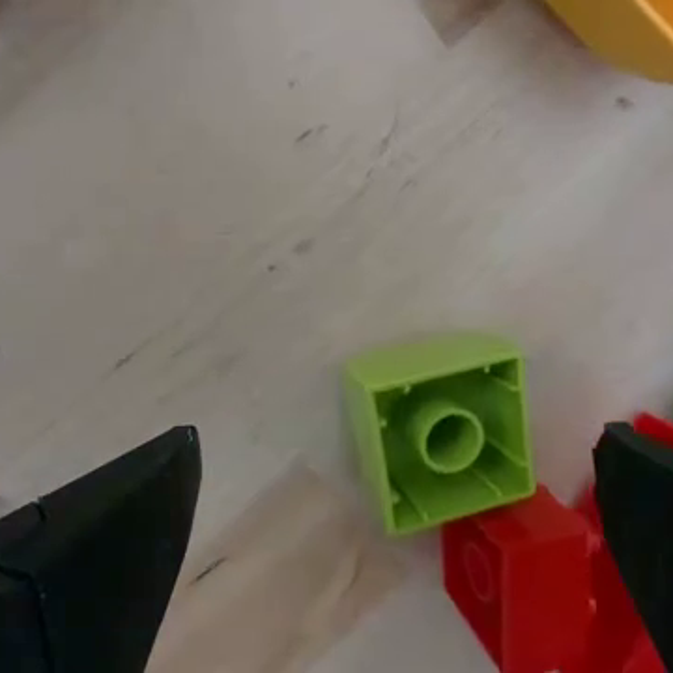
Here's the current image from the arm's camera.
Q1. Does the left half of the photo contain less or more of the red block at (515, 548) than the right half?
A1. less

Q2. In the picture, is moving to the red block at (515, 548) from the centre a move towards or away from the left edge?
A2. away from

